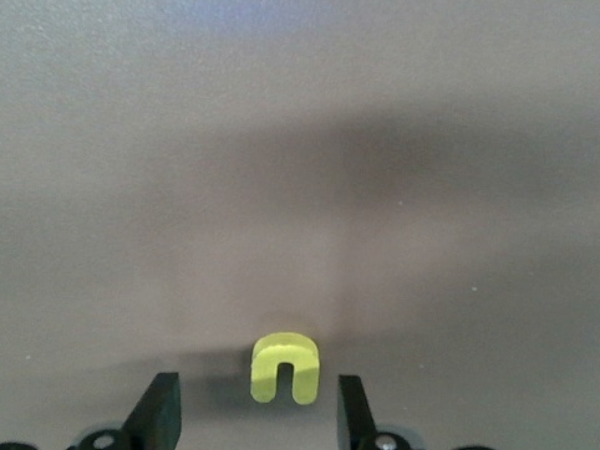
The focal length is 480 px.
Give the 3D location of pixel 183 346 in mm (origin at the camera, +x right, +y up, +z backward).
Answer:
(-41, -43, -168)

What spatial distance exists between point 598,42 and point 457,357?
10.8cm

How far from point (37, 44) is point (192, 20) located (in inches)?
1.78

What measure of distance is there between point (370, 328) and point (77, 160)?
0.360 ft

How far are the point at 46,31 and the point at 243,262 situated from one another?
0.292ft

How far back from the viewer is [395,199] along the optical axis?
0.496 ft

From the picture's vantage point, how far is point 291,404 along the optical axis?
177 millimetres

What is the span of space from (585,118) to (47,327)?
18.7 centimetres

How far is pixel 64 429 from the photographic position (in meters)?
0.180

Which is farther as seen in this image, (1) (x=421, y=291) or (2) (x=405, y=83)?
(1) (x=421, y=291)

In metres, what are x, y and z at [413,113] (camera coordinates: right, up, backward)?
(0.034, 0.033, -0.143)

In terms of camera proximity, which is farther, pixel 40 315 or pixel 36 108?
pixel 40 315

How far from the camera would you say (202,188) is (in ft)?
0.492

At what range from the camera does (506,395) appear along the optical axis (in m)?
0.176

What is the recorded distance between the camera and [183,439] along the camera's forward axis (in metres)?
0.182

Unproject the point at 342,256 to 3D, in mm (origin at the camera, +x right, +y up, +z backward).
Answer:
(14, -10, -157)

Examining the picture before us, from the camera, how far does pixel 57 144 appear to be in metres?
0.145

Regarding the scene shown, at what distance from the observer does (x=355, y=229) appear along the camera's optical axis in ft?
0.507

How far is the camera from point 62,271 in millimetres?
159

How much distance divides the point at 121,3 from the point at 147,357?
115mm

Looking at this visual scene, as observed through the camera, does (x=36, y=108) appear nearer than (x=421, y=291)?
Yes
